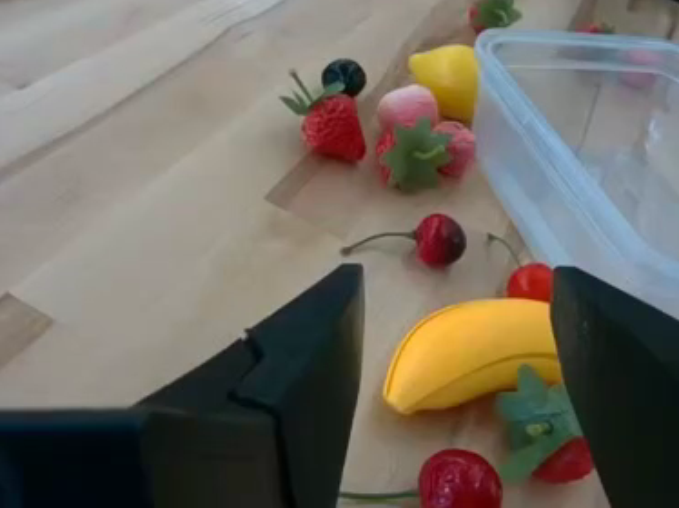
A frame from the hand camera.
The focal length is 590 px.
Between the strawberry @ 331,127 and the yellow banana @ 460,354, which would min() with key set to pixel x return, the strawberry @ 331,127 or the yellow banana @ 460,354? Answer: The strawberry.
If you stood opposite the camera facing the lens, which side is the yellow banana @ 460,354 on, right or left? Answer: Left.
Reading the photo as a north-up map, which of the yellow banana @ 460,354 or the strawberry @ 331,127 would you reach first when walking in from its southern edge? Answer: The yellow banana.
